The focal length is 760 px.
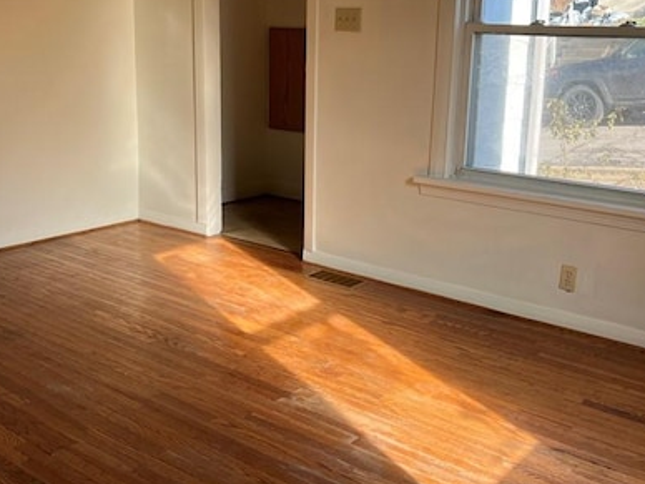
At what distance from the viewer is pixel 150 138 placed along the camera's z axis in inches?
191

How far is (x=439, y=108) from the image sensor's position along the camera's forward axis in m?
3.53

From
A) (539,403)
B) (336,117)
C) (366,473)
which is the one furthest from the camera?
(336,117)

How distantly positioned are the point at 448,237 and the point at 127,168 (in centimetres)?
230

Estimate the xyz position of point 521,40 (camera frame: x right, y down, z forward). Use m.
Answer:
(0.88, -0.89, 3.32)

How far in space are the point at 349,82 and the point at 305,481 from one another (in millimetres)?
2156

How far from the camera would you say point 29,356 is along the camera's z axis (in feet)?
9.90

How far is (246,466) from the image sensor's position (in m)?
2.34

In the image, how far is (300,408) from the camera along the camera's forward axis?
269cm

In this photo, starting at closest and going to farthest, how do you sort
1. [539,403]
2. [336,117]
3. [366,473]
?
[366,473]
[539,403]
[336,117]

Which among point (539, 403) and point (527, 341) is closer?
point (539, 403)

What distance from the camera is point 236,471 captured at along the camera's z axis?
2.31 metres

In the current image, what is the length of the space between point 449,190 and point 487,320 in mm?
621

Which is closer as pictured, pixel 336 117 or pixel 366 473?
pixel 366 473

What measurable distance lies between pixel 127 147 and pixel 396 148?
2.00 metres

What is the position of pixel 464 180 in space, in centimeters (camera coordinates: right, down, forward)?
(67, -29, 359)

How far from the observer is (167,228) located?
4878 millimetres

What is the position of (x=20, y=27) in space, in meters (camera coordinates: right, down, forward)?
(-1.70, -1.21, 4.14)

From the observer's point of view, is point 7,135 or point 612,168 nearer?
point 612,168

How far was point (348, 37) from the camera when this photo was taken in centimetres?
375

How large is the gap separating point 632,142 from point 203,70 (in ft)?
8.08

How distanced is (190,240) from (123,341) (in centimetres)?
151

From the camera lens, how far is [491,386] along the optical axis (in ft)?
9.49
